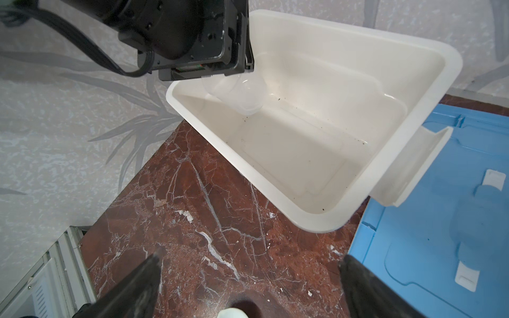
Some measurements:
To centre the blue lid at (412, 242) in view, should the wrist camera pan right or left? Right
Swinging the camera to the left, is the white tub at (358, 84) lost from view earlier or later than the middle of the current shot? Earlier
